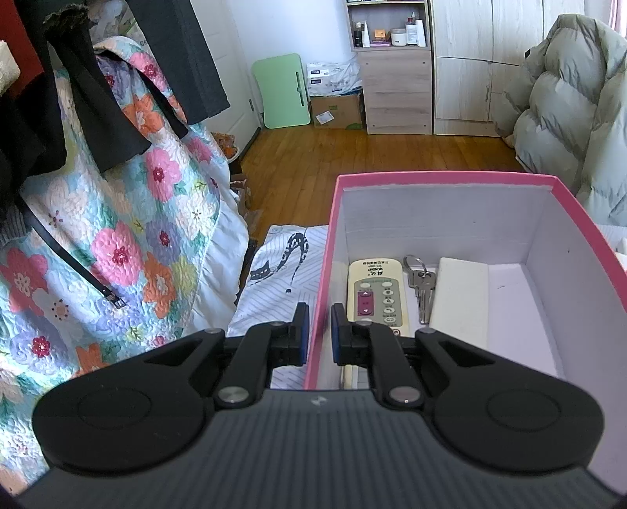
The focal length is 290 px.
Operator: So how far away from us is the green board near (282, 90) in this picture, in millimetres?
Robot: Around 2066 millimetres.
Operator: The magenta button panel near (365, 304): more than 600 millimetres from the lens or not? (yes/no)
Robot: No.
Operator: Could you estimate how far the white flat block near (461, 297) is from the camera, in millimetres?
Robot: Around 230 millimetres.
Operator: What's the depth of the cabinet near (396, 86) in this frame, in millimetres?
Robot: Around 1619 millimetres.
